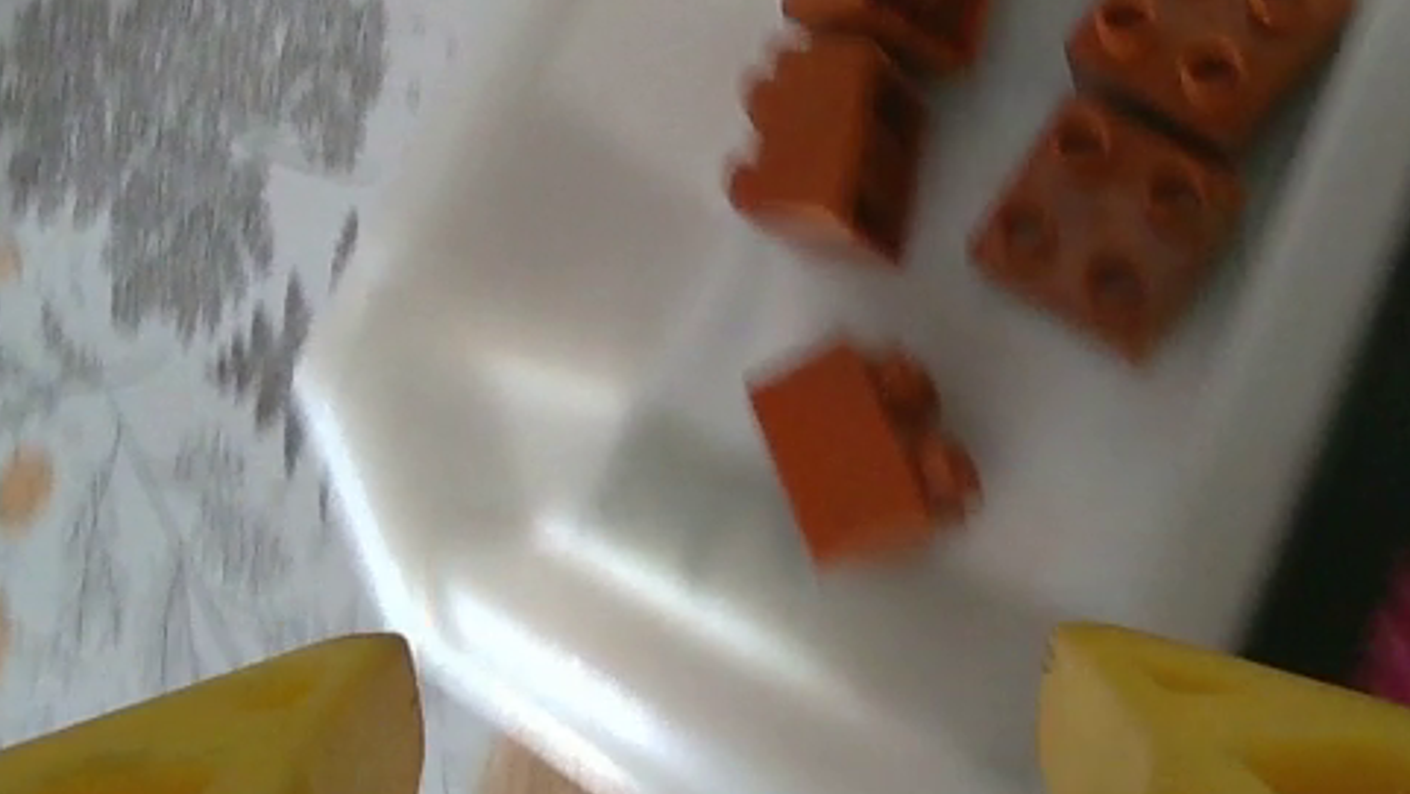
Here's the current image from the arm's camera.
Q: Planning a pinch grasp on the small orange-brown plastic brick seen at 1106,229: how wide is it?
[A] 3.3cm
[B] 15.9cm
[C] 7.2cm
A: A
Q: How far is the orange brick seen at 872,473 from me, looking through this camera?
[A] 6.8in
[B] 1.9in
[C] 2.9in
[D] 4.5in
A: A
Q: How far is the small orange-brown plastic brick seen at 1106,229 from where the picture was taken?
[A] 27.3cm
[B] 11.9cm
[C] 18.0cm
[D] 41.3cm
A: C
